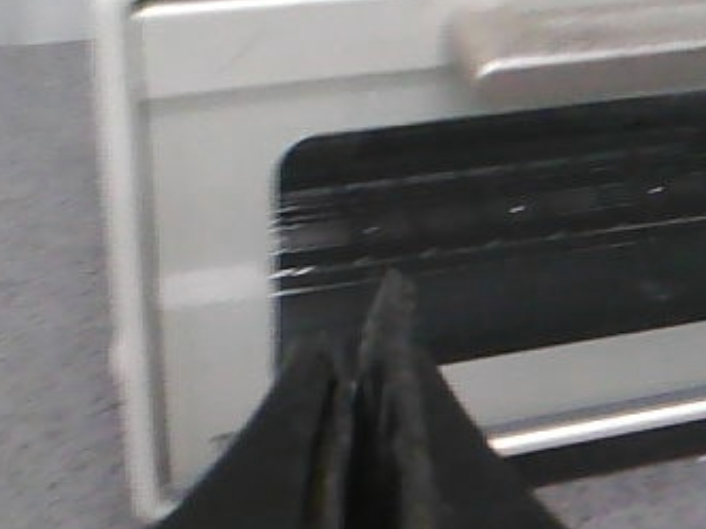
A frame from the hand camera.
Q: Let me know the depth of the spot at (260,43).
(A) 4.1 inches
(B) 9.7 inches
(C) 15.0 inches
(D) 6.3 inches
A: B
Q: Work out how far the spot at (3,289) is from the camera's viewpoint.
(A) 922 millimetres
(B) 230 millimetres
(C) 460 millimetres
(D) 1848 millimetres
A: C
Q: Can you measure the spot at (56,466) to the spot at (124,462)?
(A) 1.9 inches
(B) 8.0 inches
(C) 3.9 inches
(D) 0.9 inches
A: D
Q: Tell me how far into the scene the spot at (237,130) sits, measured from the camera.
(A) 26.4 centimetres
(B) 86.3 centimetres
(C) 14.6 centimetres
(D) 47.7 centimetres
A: A
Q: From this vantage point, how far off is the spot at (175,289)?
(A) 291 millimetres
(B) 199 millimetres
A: A
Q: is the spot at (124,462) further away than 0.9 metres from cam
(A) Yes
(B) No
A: B
